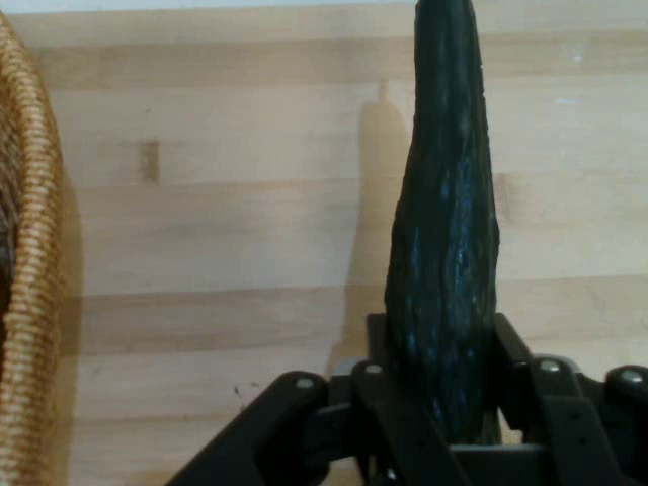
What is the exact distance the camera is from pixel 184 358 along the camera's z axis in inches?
9.63

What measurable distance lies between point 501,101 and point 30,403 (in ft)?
0.759

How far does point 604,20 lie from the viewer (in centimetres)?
30.8

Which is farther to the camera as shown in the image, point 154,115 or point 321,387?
point 154,115

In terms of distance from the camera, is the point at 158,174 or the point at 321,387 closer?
the point at 321,387

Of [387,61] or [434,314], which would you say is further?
[387,61]

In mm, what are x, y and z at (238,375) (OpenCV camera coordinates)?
(-34, 53, 243)

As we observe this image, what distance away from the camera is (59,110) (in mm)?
282

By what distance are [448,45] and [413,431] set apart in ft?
0.357

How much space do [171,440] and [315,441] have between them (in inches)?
4.78

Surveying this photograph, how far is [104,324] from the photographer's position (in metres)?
0.248

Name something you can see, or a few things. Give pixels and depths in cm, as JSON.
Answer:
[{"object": "pale bamboo cutting board", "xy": [222, 201], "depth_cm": 26.8}, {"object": "long dark green cucumber", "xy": [446, 253], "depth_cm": 15.9}]

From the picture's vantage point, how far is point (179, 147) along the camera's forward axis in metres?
0.277

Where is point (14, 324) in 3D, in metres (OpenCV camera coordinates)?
(-0.085, 0.022, 0.169)

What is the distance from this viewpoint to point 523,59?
0.298m

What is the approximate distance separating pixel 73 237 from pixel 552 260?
0.203 m

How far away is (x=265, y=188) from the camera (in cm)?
27.1

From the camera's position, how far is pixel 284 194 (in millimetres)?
270
